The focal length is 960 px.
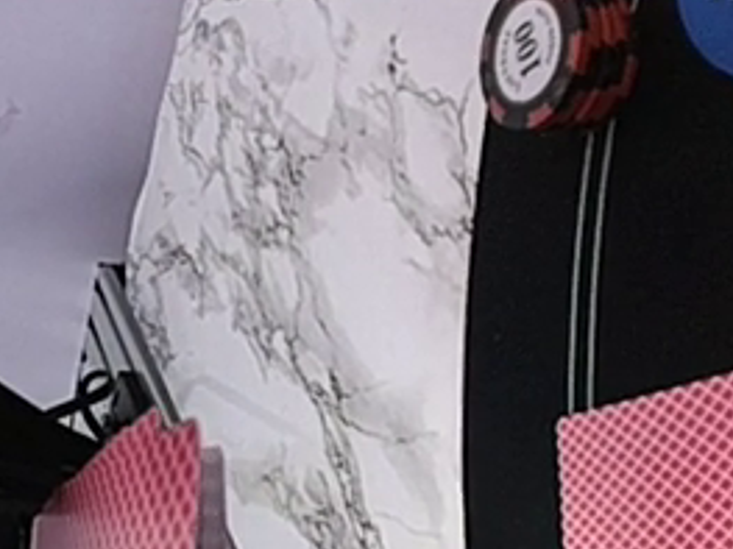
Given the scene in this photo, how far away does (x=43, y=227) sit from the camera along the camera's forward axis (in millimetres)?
643

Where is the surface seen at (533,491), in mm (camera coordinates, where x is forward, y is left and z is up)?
(240, -44, -54)

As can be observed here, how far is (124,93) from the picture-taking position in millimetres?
612

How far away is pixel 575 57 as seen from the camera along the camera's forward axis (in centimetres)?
21.4

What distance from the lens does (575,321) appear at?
233 millimetres

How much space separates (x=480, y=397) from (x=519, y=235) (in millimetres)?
45

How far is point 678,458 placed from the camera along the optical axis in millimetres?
199

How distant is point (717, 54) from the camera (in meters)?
0.19

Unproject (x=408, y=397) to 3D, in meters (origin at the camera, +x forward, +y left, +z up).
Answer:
(0.301, -0.013, -0.038)

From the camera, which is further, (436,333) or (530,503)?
(436,333)

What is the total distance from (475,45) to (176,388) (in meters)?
0.28

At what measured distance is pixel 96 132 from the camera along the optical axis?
0.62 metres

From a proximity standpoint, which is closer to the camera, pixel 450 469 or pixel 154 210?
pixel 450 469

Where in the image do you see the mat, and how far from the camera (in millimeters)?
(726, 519), 184 millimeters

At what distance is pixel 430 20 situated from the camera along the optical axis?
1.006ft

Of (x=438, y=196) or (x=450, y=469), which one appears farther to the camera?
(x=438, y=196)
